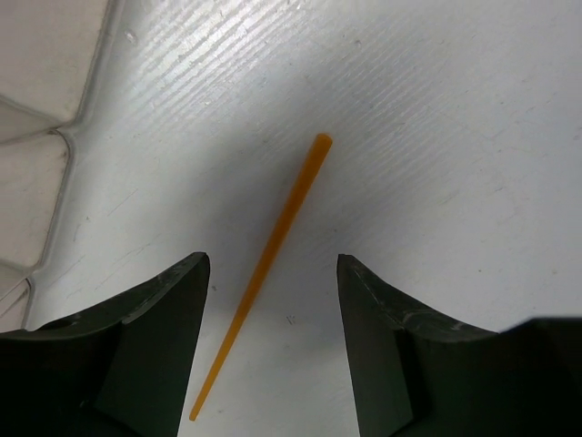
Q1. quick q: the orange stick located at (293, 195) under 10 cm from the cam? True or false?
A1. False.

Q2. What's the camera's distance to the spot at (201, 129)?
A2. About 15.4 cm from the camera.

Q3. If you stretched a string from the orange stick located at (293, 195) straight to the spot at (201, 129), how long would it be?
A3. Somewhere around 5.0 cm.

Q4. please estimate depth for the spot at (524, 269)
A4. Approximately 18.9 cm.

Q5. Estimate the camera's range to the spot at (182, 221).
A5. 17.1 cm, roughly.

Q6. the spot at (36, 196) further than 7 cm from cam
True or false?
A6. True.

